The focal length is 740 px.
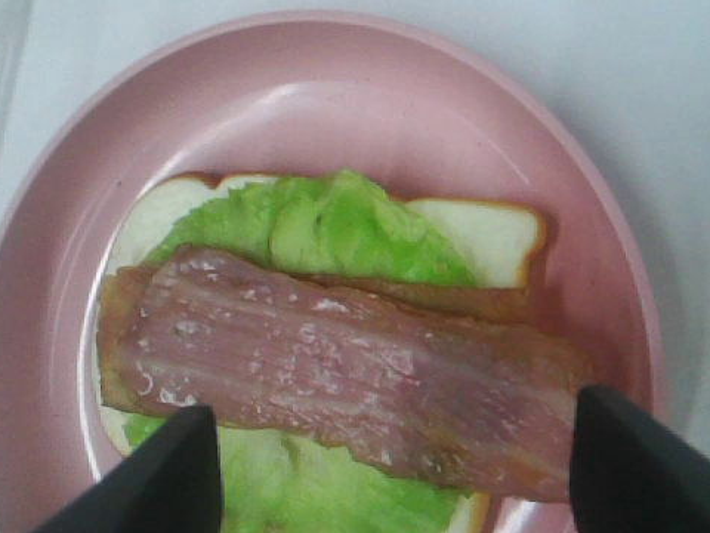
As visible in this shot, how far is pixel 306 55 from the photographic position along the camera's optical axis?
21.6cm

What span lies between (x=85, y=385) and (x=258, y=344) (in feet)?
0.245

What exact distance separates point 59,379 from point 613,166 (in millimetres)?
185

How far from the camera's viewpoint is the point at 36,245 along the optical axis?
0.781 feet

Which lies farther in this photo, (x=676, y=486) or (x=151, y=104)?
(x=151, y=104)

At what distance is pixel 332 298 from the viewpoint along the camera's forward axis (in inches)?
7.79

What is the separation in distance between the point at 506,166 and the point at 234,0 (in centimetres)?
11.3

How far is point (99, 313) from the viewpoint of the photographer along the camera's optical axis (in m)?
0.221

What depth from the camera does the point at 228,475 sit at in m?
0.212

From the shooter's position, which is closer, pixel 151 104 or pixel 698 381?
pixel 698 381

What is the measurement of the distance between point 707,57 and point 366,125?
98 millimetres

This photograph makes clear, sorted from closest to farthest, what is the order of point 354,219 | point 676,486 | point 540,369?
point 676,486 → point 540,369 → point 354,219

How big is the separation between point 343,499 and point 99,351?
8.3cm

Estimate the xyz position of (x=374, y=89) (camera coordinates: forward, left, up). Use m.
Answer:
(0.217, -0.006, 0.052)

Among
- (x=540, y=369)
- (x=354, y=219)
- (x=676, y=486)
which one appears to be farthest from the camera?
(x=354, y=219)

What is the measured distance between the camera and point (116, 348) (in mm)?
217

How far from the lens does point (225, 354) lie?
209 millimetres

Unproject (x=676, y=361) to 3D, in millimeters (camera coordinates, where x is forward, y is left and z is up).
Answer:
(203, -89, -26)

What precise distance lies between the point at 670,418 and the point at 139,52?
0.208 meters

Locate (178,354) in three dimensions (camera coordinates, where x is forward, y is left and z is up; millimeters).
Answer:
(213, 50, -25)

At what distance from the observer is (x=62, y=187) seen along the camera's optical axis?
23.6 centimetres

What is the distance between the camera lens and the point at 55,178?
233 mm

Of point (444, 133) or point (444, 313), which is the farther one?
point (444, 133)
